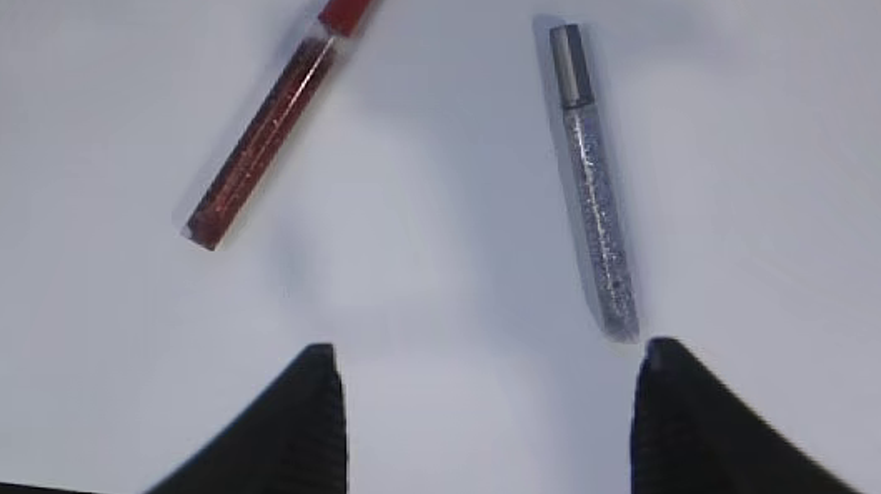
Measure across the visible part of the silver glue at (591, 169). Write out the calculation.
Real span ≈ 12.7 cm
Opposite edges: (565, 26), (622, 340)
Apparent span = √((622 − 565)² + (340 − 26)²) = 319 px
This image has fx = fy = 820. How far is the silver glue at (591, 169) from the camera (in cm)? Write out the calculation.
Distance = focal length × real span ÷ apparent span = 820 × 12.7 ÷ 319 = 32.6 cm
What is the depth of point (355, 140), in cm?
32.7
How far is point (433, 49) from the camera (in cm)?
32.8
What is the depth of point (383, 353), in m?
0.33
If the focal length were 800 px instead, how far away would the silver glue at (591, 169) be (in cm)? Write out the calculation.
Distance = focal length × real span ÷ apparent span = 800 × 12.7 ÷ 319 = 31.8 cm
